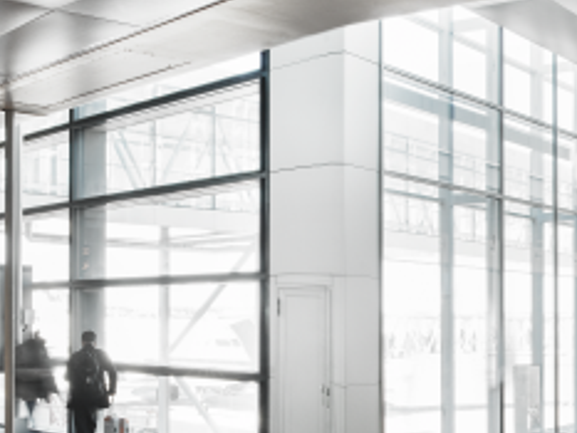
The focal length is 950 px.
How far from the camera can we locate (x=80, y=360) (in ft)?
38.4

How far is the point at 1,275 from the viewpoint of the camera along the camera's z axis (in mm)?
7193

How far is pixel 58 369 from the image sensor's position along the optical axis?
14354mm

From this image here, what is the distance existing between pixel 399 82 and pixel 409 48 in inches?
18.2

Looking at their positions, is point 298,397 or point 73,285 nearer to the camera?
point 298,397

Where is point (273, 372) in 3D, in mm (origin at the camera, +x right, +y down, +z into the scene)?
(-128, 1718, 10477)

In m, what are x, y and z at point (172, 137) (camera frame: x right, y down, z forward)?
(-1.37, -0.95, 12.48)

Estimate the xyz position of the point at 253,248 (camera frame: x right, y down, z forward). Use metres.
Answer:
(-0.34, 0.39, 11.07)

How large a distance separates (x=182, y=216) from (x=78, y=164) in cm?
255

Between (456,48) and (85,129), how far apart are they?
536 centimetres

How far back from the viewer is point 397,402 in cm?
1049

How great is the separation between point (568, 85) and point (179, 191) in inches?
229

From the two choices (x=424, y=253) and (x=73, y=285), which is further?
(x=73, y=285)

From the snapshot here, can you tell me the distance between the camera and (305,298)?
1012 cm

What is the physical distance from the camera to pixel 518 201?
12473 mm

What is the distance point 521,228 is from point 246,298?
13.0ft

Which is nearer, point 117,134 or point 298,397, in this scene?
point 298,397

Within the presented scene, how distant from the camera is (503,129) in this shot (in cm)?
1240

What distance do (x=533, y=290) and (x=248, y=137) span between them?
4.48 meters

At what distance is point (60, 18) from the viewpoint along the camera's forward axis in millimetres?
6583

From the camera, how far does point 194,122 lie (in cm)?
1212
